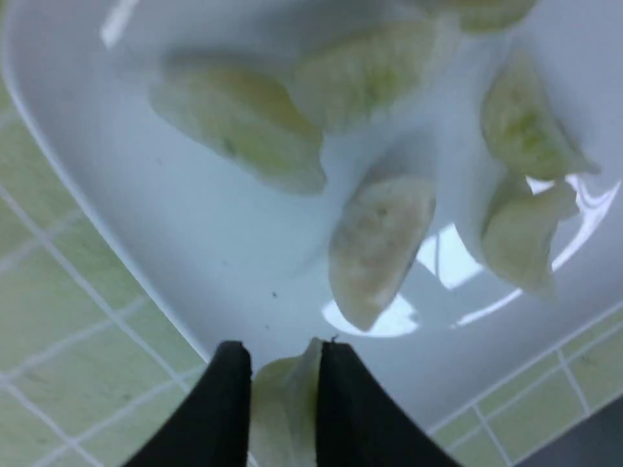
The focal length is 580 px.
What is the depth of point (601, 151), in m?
0.24
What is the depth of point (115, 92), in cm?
17.9
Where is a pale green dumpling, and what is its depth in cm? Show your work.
Pixel: (527, 140)
Endpoints: (491, 152), (552, 113)
Size in pixels = sqrt((552 - 491)^2 + (152 - 113)^2) = 72 px
Actual size: about 2.7 cm
Distance = focal length * actual size / size in pixels = 580 * 2.7 / 72 = 21.8 cm
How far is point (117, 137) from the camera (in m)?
0.18
